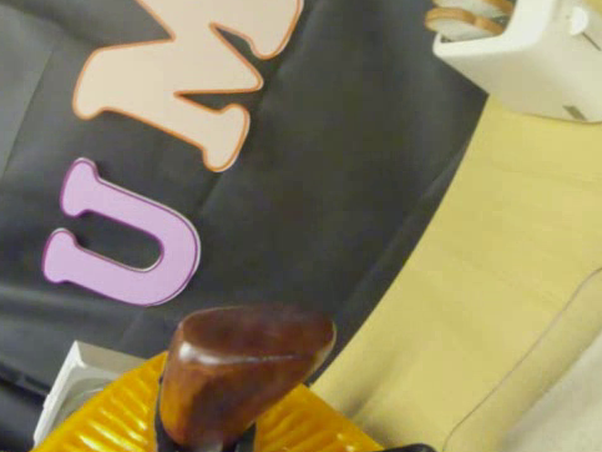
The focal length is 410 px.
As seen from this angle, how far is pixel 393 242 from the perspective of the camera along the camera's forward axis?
0.706 meters

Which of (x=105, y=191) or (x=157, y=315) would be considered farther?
(x=157, y=315)

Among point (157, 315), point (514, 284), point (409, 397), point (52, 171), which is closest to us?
point (514, 284)

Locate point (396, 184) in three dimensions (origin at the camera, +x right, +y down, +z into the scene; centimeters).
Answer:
(16.9, -7.8, 67.1)

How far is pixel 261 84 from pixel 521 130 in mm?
418

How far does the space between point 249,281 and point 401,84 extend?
0.465 meters

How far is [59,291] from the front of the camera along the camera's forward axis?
0.620m

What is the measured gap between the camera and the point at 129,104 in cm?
54.6

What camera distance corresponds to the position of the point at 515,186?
503 millimetres

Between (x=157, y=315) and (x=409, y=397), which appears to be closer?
(x=409, y=397)

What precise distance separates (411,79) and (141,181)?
0.496m

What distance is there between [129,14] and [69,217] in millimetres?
417

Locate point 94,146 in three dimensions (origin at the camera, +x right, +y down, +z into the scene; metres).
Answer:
(-0.329, -0.143, 0.561)

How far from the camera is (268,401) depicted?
7.3cm

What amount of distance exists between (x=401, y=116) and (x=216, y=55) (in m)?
0.326

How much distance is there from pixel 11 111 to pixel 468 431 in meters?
0.849

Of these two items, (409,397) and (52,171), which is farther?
(52,171)

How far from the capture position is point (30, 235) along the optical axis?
23.25 inches

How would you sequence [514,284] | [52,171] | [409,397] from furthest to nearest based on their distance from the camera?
[52,171], [409,397], [514,284]

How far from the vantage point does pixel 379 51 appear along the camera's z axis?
59.1 cm

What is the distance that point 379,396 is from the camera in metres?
0.539

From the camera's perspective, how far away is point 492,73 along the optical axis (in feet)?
1.452

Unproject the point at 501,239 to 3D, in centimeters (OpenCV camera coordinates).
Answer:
(27.7, 2.6, 49.2)
